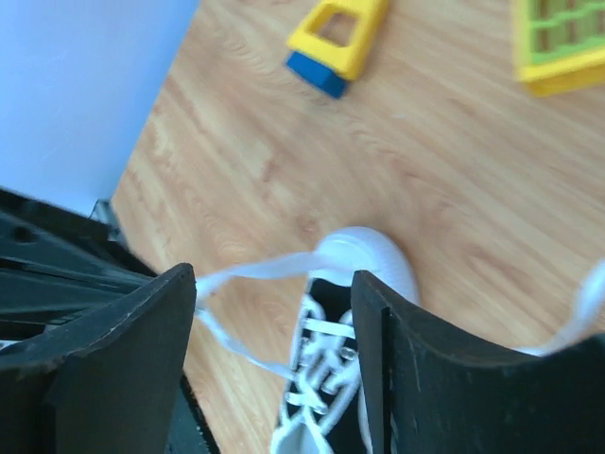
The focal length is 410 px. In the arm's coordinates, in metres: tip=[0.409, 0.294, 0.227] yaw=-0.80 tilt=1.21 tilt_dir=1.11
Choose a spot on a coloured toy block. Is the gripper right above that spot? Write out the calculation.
Coloured toy block: pixel (585, 40)
Going straight down, the gripper lands at: (467, 290)
Offset right in the image ≈ 0.095 m
Offset up in the image ≈ 0.144 m
Image right, in the arm's axes = (cos(yaw), sin(yaw)) = (cos(-0.80), sin(-0.80)) = (0.697, -0.717)
Image up, in the arm's axes = (-sin(yaw), cos(yaw)) = (0.717, 0.697)
Move = offset right × image right + offset up × image up = 0.095 × (0.697, -0.717) + 0.144 × (0.717, 0.697) = (0.169, 0.032) m
New position = tip + move = (0.409, 0.294) + (0.169, 0.032) = (0.578, 0.326) m
Length of the move = √(0.169² + 0.032²) = 0.172 m
Lined up (within 0.02 m)? 0.172 ≥ 0.02, so no
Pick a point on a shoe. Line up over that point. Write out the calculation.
Shoe: pixel (320, 427)
Going straight down, the gripper lands at: (467, 290)
Offset right in the image ≈ -0.084 m
Offset up in the image ≈ -0.095 m
Image right, in the arm's axes = (cos(yaw), sin(yaw)) = (cos(-0.80), sin(-0.80)) = (0.697, -0.717)
Image up, in the arm's axes = (-sin(yaw), cos(yaw)) = (0.717, 0.697)
Move = offset right × image right + offset up × image up = -0.084 × (0.697, -0.717) + (-0.095) × (0.717, 0.697) = (-0.127, -0.006) m
New position = tip + move = (0.409, 0.294) + (-0.127, -0.006) = (0.282, 0.288) m
Length of the move = √((-0.127)² + (-0.006)²) = 0.127 m
Lined up before the move (within 0.02 m)? 0.127 ≥ 0.02, so no
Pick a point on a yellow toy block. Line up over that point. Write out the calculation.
Yellow toy block: pixel (343, 59)
Going straight down, the gripper lands at: (467, 290)
Offset right in the image ≈ -0.080 m
Offset up in the image ≈ 0.212 m
Image right, in the arm's axes = (cos(yaw), sin(yaw)) = (cos(-0.80), sin(-0.80)) = (0.697, -0.717)
Image up, in the arm's axes = (-sin(yaw), cos(yaw)) = (0.717, 0.697)
Move = offset right × image right + offset up × image up = -0.080 × (0.697, -0.717) + 0.212 × (0.717, 0.697) = (0.096, 0.205) m
New position = tip + move = (0.409, 0.294) + (0.096, 0.205) = (0.505, 0.499) m
Length of the move = √(0.096² + 0.205²) = 0.226 m
Lined up before the move (within 0.02 m)? 0.226 ≥ 0.02, so no
